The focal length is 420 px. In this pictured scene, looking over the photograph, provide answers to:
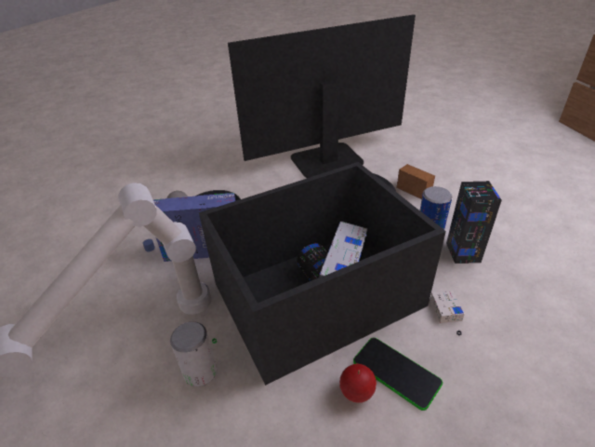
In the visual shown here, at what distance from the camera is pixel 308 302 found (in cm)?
71.9

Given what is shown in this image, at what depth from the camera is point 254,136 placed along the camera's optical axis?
1.282 m

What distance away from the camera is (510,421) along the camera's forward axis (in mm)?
733

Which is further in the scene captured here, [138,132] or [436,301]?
[138,132]

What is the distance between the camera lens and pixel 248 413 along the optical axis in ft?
2.500

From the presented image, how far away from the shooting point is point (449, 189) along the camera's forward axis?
128.3 centimetres

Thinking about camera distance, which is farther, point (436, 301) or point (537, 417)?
point (436, 301)

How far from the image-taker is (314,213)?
1.018 meters

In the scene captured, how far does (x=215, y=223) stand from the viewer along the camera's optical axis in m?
0.895

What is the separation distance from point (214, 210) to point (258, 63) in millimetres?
506

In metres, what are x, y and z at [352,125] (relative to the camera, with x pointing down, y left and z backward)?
(-0.328, -0.185, -1.394)

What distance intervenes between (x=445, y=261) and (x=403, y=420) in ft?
1.431

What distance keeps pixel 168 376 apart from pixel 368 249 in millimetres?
558

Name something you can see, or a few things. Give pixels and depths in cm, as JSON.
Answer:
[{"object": "can", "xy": [436, 204], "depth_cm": 106.0}, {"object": "box", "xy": [472, 221], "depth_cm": 95.0}]

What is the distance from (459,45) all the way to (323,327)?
85.90 inches

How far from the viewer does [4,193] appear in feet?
4.484

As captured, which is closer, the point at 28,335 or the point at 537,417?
the point at 28,335

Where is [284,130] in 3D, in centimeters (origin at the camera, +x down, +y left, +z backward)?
(-29.1, 4.2, -130.9)
